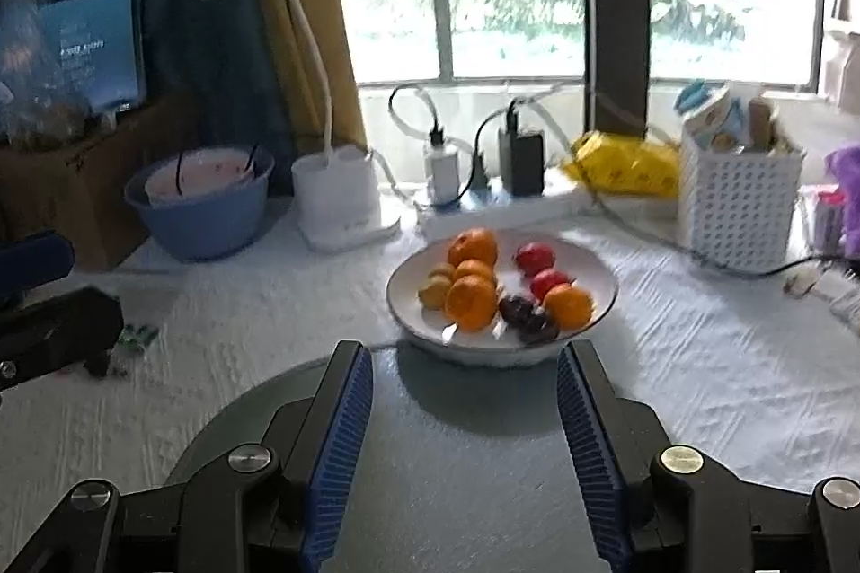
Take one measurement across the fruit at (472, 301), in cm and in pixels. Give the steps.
Actual size ≈ 4.0 cm
Edge pixels: (460, 327), (484, 278)
Size in pixels = √((484 - 460)² + (327 - 278)²) = 55 px
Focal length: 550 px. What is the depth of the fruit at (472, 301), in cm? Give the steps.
Distance = focal length · actual size / size in pixels = 550 · 4.0 / 55 = 40.0 cm
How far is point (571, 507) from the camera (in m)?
0.267
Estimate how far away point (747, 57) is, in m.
2.029
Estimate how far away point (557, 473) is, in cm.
29.0
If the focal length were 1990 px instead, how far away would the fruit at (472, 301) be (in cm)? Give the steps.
Distance = focal length · actual size / size in pixels = 1990 · 4.0 / 55 = 144.7 cm
